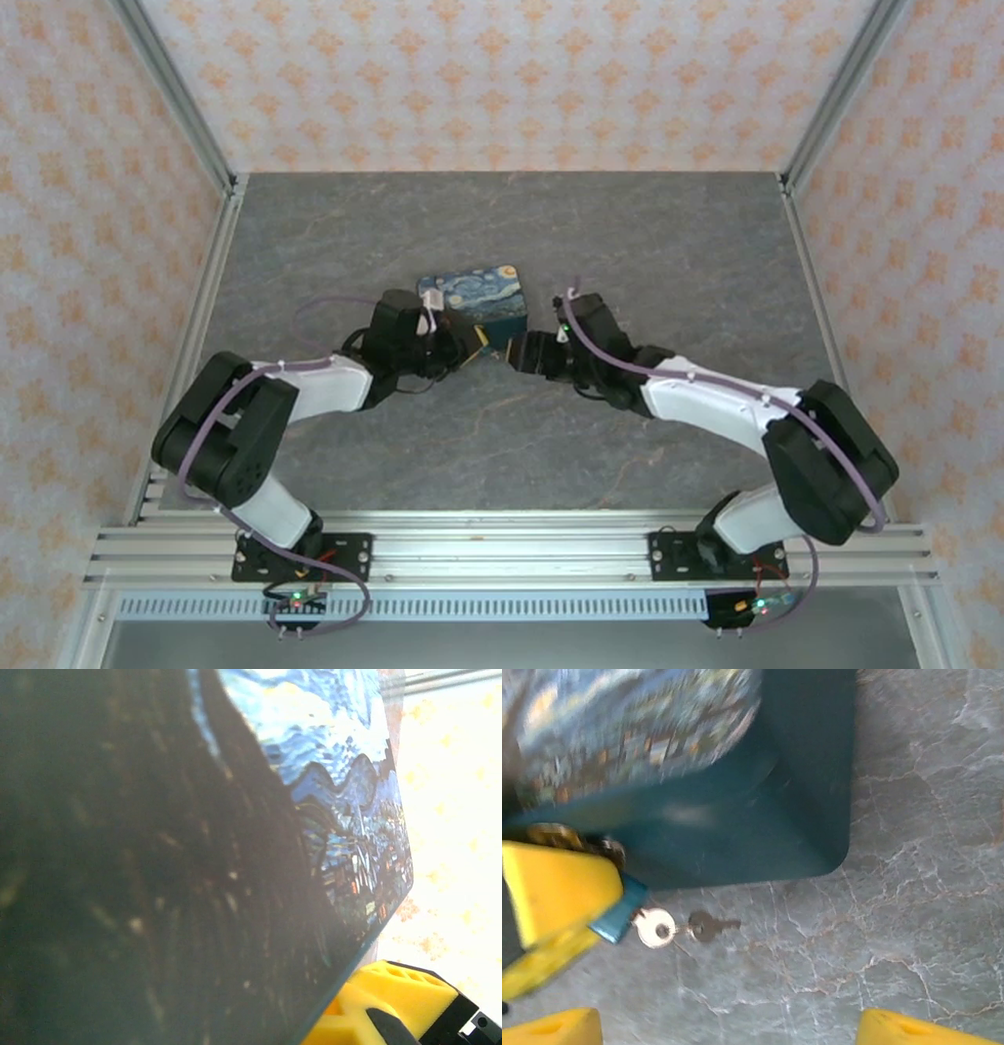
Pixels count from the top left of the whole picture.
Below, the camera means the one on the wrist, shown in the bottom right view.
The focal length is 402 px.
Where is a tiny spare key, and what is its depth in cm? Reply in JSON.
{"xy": [710, 926], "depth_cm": 21.2}
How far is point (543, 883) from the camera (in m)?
0.13
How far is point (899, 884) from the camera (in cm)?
16.1
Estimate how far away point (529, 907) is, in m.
0.12
